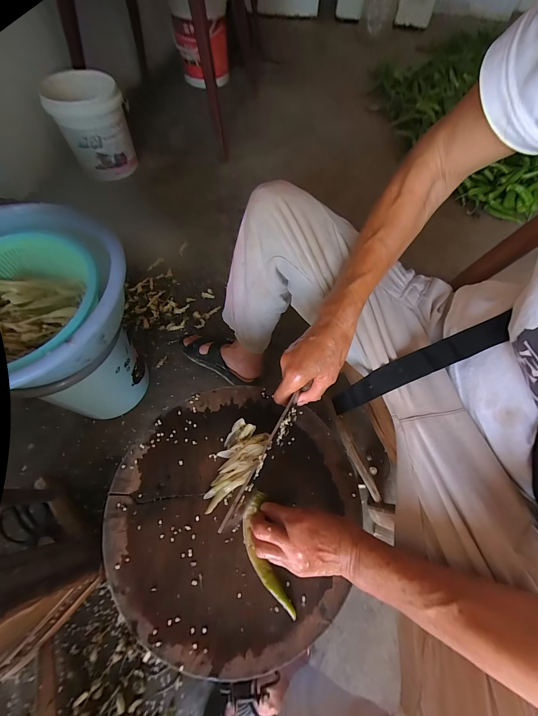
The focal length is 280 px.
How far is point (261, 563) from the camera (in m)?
0.363
